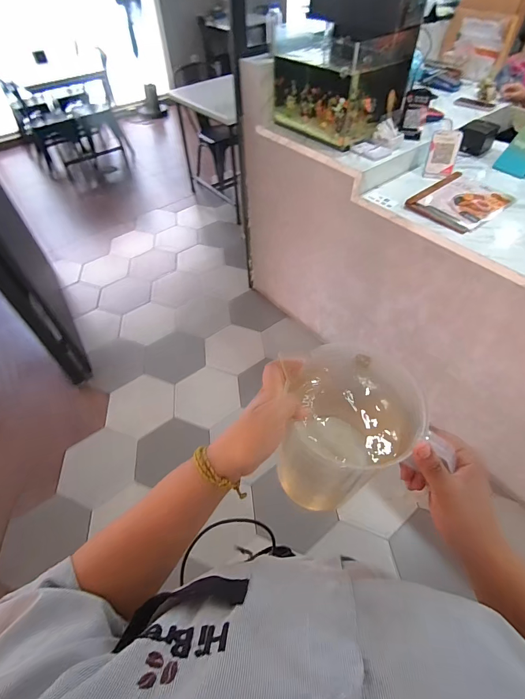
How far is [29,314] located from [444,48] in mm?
2589

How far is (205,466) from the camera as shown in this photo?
306 millimetres

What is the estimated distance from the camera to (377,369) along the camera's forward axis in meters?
1.668

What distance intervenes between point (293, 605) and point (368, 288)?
1407mm

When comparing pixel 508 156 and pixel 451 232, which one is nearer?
pixel 451 232

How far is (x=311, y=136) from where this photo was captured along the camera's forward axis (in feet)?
4.547

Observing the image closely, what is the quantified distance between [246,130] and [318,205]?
52.7 centimetres

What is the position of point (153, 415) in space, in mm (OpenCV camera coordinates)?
(-532, 322, 1678)

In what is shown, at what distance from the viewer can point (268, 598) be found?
0.258 meters

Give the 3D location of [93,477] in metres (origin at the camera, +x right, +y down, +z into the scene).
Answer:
(-0.679, 0.515, 1.386)

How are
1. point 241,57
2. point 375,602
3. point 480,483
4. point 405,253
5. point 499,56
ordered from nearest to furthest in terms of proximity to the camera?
point 375,602
point 480,483
point 405,253
point 241,57
point 499,56

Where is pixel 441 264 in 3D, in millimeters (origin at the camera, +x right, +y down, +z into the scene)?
(590, -281, 1137)

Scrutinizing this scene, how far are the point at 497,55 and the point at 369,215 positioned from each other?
141.6 cm

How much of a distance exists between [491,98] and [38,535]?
264.9 cm

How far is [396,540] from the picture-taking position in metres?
1.323

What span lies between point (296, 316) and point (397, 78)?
3.709ft

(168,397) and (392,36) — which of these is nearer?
(392,36)

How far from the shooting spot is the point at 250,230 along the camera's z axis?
199.5 centimetres

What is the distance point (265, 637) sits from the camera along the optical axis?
228 mm

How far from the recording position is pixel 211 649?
0.720ft

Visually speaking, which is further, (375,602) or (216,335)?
(216,335)

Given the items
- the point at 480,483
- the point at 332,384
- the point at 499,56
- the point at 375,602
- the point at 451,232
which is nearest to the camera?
the point at 375,602

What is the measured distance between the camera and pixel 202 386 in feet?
5.772
